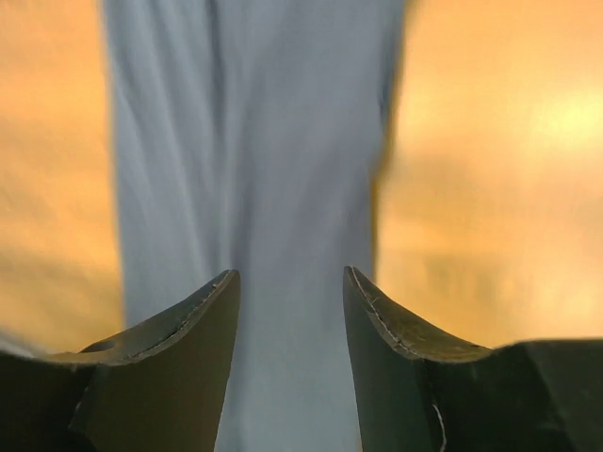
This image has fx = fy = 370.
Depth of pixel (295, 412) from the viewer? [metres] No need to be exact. ~0.30 m
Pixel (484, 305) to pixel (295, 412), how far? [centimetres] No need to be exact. ~17 cm
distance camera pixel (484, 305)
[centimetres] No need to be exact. ~23 cm
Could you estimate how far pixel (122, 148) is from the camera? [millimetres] ~315 mm
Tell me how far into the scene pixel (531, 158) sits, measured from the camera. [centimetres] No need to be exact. ~20 cm
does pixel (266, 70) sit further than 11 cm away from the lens yes
